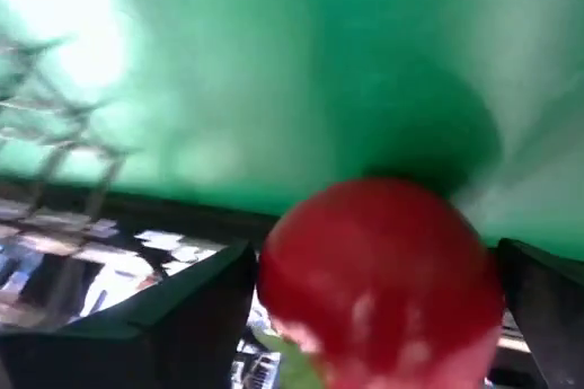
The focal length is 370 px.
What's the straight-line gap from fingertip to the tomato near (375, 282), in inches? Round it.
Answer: 1 inch
